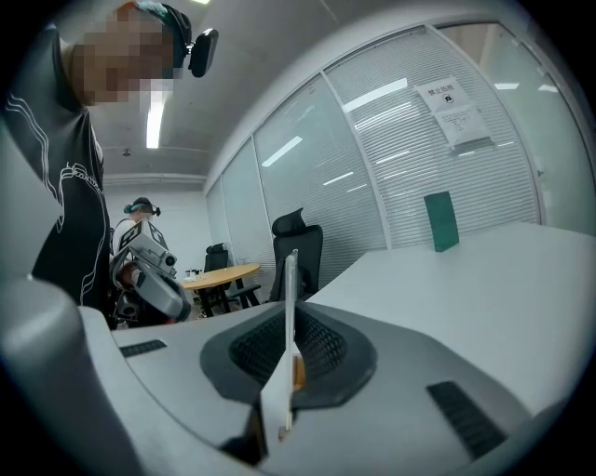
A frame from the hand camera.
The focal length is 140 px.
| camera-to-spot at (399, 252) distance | 67.9 cm |
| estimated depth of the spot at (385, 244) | 84.0 cm |
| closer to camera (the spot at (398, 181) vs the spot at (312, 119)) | the spot at (398, 181) |
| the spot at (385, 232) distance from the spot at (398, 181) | 33.7 cm |
